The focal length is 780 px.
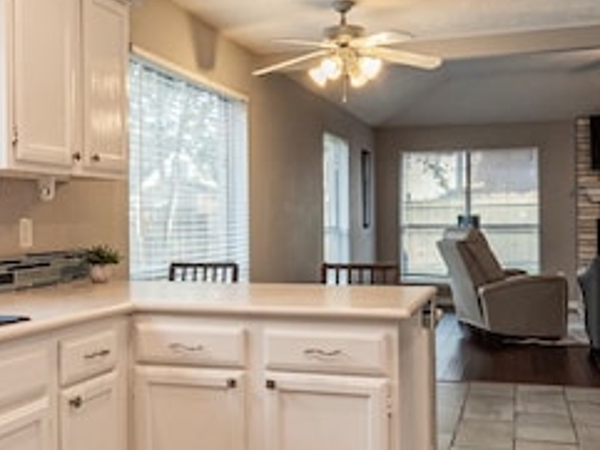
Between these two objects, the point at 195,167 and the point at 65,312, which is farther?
the point at 195,167

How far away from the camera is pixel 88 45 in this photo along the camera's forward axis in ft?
10.1

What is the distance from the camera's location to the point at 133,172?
4377 mm

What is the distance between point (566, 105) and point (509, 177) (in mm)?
1175

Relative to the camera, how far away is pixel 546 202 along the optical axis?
34.2 feet

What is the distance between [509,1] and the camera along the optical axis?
5009 mm

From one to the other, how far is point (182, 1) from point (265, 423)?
3050 millimetres

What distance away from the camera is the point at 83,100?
3.06 meters

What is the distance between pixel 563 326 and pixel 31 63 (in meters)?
5.48

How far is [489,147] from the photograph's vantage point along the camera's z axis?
34.8 feet

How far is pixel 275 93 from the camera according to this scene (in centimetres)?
664

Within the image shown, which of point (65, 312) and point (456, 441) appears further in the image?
point (456, 441)

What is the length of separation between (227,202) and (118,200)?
1868 mm

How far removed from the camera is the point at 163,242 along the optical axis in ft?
15.5

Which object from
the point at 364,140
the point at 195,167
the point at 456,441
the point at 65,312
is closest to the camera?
the point at 65,312

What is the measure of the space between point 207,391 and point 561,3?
12.4ft

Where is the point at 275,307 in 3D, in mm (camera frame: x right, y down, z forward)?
(-85, 255, 2447)

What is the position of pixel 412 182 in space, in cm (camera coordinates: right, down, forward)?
(151, -59, 1100)

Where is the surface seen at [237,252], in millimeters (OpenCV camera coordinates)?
(-483, 203, 5855)

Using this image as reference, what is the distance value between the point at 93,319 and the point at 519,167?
898cm

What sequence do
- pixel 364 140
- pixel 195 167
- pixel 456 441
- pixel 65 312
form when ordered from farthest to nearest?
pixel 364 140 → pixel 195 167 → pixel 456 441 → pixel 65 312

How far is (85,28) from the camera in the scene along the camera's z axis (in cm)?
307
